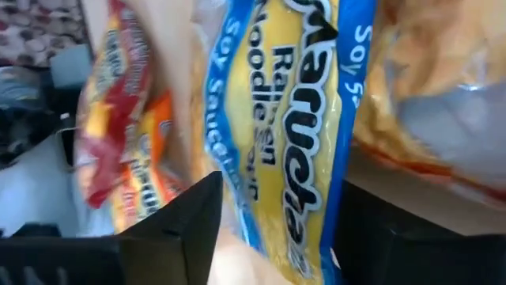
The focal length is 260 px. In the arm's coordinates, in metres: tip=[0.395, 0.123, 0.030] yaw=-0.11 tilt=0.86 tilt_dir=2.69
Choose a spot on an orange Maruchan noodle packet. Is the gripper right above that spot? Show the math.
Orange Maruchan noodle packet: pixel (150, 187)
Where the gripper would land: (276, 186)
Error right in the picture ≈ -0.101 m
Error up in the picture ≈ -0.019 m
Picture right, in the arm's axes = (cos(yaw), sin(yaw)) = (cos(-0.11), sin(-0.11)) = (0.994, -0.110)
Picture up, in the arm's axes = (-sin(yaw), cos(yaw)) = (0.110, 0.994)
Move = error right · picture right + error up · picture up = -0.101 · (0.994, -0.110) + (-0.019) · (0.110, 0.994) = (-0.102, -0.008) m
Goal = tip + move = (0.395, 0.123) + (-0.102, -0.008) = (0.293, 0.115) m
Distance to move = √((-0.102)² + (-0.008)²) = 0.102 m
Lined up (within 0.02 m)? 0.102 ≥ 0.02, so no
